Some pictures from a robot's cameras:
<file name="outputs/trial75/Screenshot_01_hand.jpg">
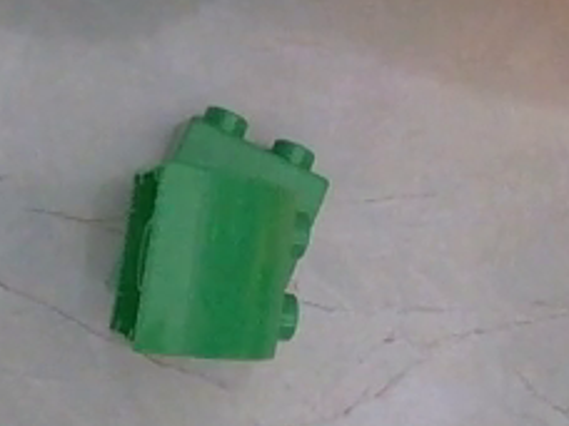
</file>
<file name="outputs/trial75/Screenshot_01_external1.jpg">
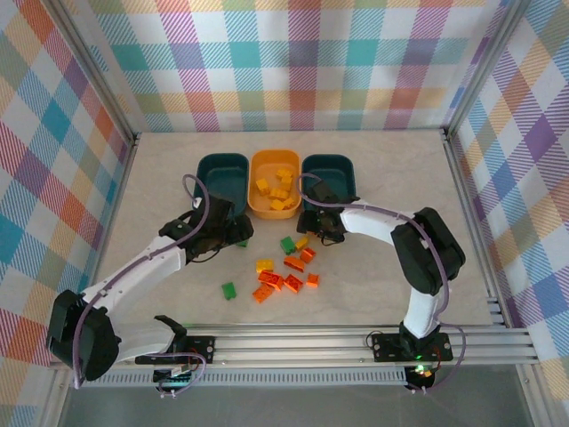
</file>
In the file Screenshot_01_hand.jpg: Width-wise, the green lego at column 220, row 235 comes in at 3.3 cm.
